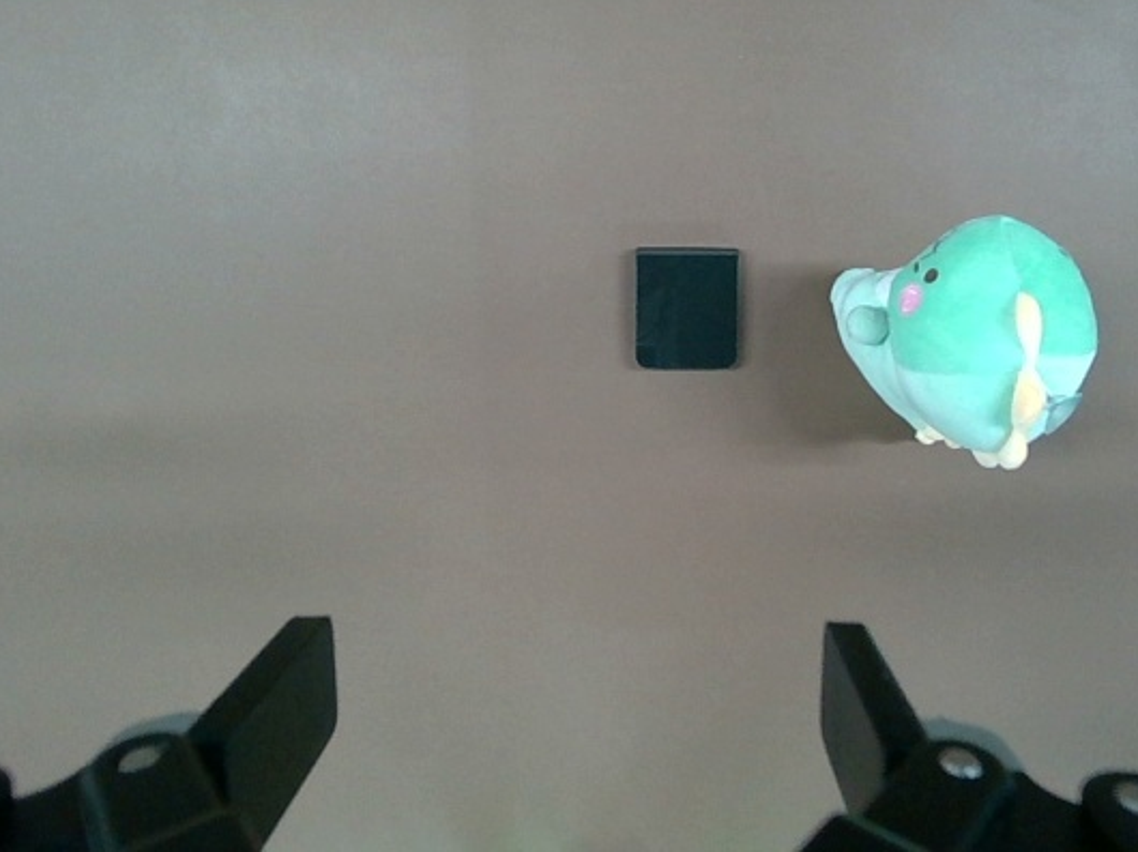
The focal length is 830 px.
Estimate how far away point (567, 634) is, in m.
0.632
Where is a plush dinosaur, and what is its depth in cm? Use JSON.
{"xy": [971, 338], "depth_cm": 41.6}
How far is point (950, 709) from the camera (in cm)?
63.6
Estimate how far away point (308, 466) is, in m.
0.615
